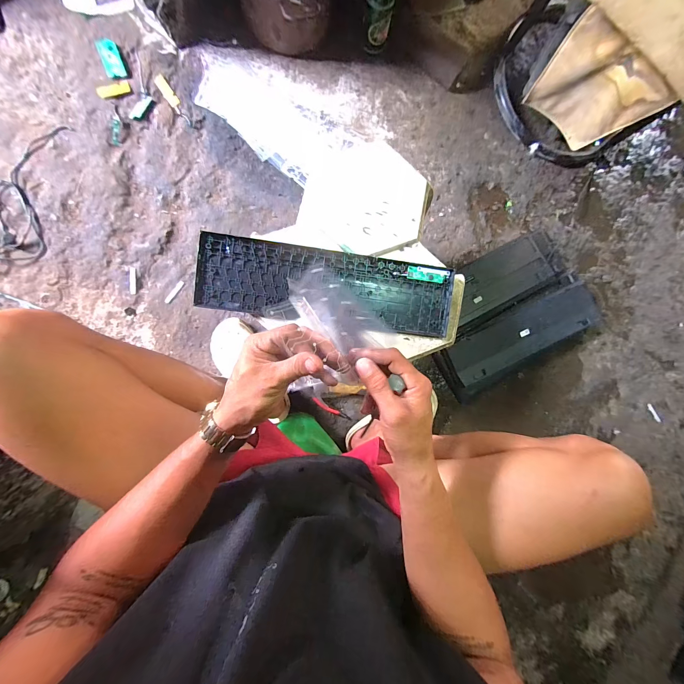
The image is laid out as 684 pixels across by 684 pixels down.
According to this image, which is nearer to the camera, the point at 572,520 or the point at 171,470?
the point at 171,470

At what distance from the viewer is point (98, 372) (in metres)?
0.33

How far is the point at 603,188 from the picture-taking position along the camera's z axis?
84.2 centimetres

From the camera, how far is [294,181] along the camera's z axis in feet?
2.42

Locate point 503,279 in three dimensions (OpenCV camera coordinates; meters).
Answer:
(0.423, -0.163, 0.758)

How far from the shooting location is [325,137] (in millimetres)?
749

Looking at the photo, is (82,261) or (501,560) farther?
(82,261)

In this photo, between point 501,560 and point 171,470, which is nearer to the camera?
point 171,470

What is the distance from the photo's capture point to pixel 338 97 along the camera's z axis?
2.451 feet

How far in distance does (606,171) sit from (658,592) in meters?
1.20

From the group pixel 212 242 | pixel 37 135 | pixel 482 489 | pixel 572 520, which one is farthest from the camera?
pixel 37 135

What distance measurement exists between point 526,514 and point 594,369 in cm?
68.3

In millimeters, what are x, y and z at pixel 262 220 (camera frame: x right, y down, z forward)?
(-204, -311, 738)

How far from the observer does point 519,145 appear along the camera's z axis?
804 millimetres

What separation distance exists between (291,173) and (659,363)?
46.11 inches

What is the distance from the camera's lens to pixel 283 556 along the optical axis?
0.957 feet

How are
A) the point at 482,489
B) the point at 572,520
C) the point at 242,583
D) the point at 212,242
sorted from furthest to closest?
1. the point at 212,242
2. the point at 482,489
3. the point at 572,520
4. the point at 242,583

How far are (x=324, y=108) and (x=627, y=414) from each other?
1179mm

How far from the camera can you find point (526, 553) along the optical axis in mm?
354

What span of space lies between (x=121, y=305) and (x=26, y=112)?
1.562 ft

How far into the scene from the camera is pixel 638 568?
0.81 metres

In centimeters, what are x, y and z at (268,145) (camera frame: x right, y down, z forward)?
(-18.4, -49.5, 72.9)

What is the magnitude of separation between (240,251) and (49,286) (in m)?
0.52
